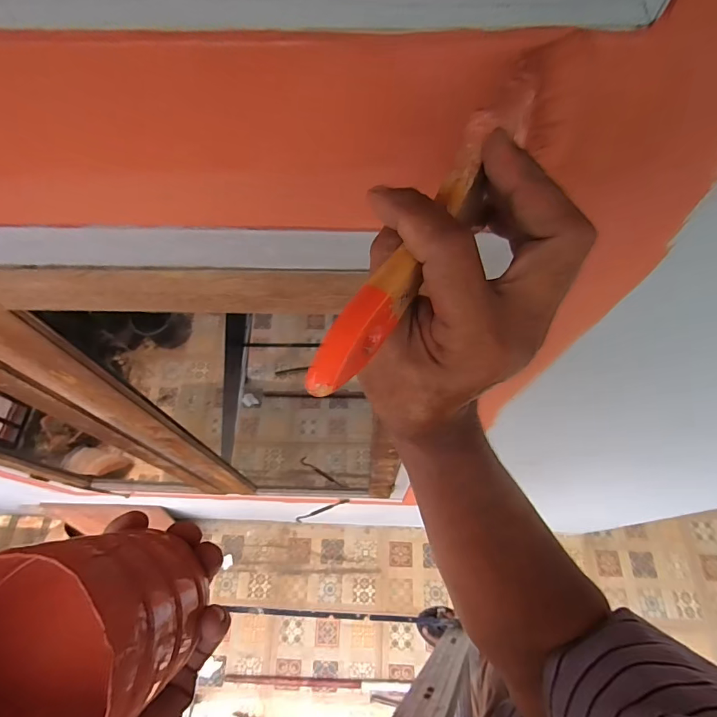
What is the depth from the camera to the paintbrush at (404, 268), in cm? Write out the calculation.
Opposite edges: (531, 77), (309, 394)
True span parallel to the image plane ~ 16.4 cm
Apparent span = sqrt((531 - 309)**2 + (394 - 77)**2) = 387 px
Focal length ~ 430 px
Distance from the camera = focal length * true span / apparent span = 430 * 16.4 / 387 = 18.2 cm
